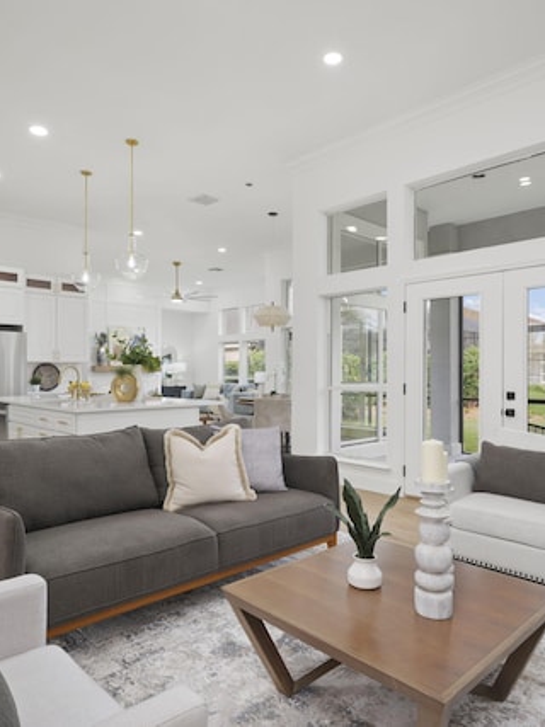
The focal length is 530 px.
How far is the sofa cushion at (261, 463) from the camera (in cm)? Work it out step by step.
Endpoints: (258, 427), (265, 492)
Real span ≈ 39.5 cm
Span in the image = √((265 − 258)² + (492 − 427)²) = 65 px
Distance from the camera = focal length × real span ÷ span in the image = 530 × 39.5 ÷ 65 = 322.1 cm
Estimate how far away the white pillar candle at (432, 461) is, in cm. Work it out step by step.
Endpoints: (434, 439), (434, 485)
Real span ≈ 15.0 cm
Span in the image = 485 − 439 = 46 px
Distance from the camera = focal length × real span ÷ span in the image = 530 × 15.0 ÷ 46 = 172.8 cm
